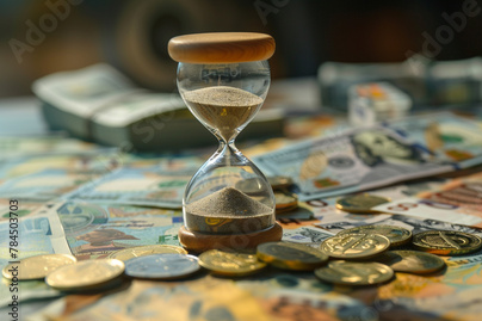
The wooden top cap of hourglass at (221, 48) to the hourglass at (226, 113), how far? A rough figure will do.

around 18 mm

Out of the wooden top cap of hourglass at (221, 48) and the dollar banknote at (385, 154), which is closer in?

the wooden top cap of hourglass

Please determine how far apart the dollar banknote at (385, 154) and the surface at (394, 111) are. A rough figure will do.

around 110 mm

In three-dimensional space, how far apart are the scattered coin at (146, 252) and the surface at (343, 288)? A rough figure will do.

around 63 mm

